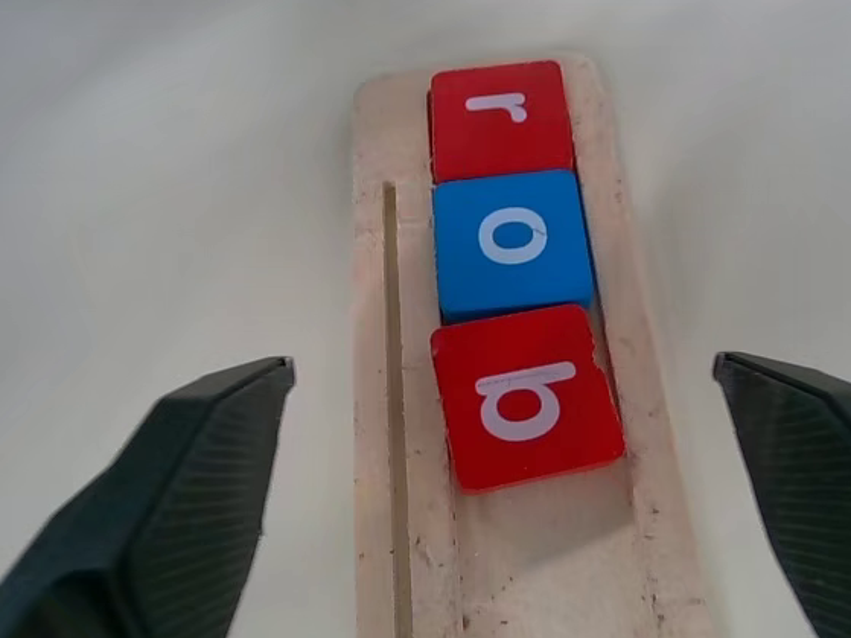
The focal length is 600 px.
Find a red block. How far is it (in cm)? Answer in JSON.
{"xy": [529, 410], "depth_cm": 11.1}
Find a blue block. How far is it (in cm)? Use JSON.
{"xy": [509, 233], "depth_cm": 12.9}
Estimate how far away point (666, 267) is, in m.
0.134
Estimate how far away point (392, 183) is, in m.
0.144
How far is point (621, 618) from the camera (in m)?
0.105
